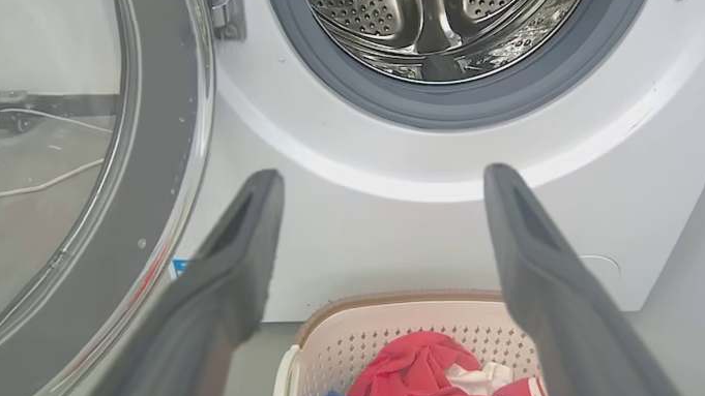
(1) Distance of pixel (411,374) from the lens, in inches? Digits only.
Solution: 21.7
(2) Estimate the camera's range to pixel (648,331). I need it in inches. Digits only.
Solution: 26.7
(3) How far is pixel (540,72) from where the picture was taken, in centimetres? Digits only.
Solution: 47.2
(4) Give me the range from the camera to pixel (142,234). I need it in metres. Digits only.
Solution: 0.336
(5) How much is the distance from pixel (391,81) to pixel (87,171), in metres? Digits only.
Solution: 0.287
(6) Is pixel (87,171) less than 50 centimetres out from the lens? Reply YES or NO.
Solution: YES
